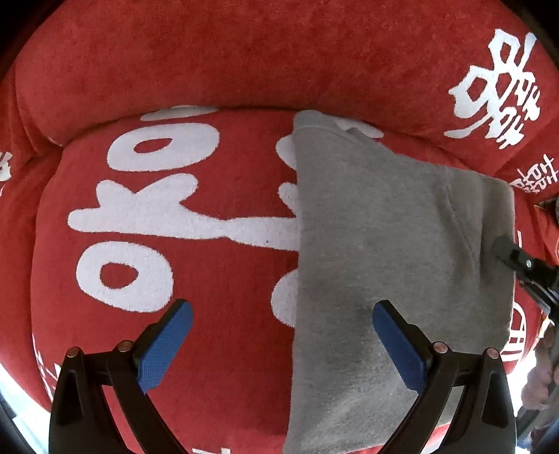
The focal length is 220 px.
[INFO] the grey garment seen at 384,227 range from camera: 0.149 meters
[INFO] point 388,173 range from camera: 0.175 meters
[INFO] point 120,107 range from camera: 0.164 meters
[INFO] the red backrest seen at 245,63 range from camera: 0.133 meters
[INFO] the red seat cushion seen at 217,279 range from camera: 0.165 meters
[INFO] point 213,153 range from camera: 0.196 meters
